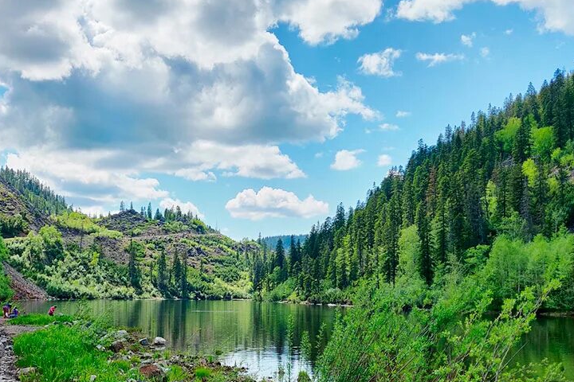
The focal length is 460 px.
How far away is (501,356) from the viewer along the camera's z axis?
31.9 ft

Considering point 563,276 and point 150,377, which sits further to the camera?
point 150,377

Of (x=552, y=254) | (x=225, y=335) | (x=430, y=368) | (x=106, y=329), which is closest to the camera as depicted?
(x=430, y=368)

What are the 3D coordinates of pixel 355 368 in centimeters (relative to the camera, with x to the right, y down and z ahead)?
(186, 489, 1230)

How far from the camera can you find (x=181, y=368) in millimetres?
22716

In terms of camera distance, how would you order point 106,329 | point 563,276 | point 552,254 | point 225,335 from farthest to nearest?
point 552,254, point 225,335, point 106,329, point 563,276

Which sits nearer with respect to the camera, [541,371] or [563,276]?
[563,276]

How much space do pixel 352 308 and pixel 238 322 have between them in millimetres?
57271

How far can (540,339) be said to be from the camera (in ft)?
140

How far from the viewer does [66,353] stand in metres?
18.2

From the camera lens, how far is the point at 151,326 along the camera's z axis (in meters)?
53.6

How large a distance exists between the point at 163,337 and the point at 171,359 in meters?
15.7

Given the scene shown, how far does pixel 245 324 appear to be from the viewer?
64817mm

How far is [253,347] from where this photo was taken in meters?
39.6

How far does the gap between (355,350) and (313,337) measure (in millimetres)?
31310

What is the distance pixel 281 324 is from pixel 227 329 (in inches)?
395

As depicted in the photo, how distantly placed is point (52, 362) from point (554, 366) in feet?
54.2

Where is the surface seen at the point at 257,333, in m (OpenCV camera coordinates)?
(-3.53, 16.59, 51.32)

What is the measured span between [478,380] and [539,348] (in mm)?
31159

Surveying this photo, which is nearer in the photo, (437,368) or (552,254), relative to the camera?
(437,368)

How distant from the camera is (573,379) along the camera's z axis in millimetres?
24083

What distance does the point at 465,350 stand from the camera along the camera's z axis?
33.6 ft

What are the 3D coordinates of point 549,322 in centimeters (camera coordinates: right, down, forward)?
(3491, 1787, 6274)
